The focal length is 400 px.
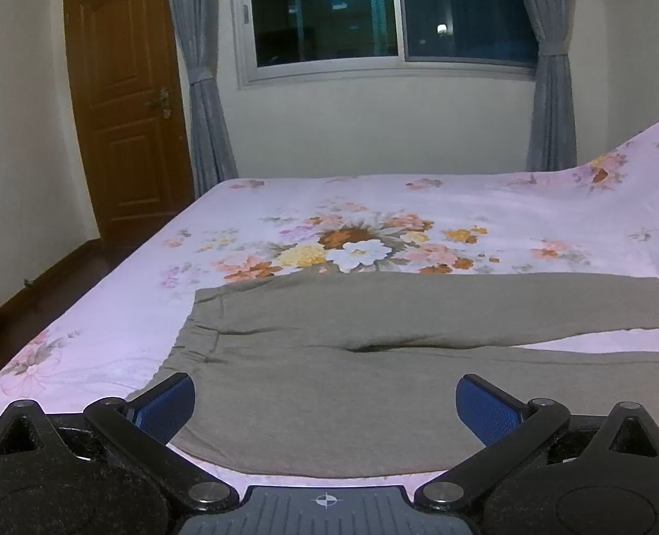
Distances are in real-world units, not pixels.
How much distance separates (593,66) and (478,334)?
6.989 ft

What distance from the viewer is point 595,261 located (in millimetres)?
700

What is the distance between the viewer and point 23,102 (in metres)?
1.75

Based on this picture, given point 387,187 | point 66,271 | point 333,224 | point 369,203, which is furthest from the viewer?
point 66,271

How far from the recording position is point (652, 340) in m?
0.47

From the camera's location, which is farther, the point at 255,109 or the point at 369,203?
the point at 255,109

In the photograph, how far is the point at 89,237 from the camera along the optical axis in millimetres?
2503

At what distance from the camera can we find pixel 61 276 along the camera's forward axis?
2.13 meters

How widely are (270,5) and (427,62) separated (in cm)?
92.3

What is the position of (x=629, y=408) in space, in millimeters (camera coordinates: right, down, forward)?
(82, 38, 81)

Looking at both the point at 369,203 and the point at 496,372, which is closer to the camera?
the point at 496,372

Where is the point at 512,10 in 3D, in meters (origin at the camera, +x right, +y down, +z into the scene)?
(1.004, -1.425, 1.695)

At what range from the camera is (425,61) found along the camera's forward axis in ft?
6.27

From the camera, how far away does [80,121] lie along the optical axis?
84.90 inches

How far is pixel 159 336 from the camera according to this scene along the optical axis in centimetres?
60.2

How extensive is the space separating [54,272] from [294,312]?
2.26 metres

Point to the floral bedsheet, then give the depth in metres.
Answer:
(380, 212), 1.069 metres

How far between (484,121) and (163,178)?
6.218 feet
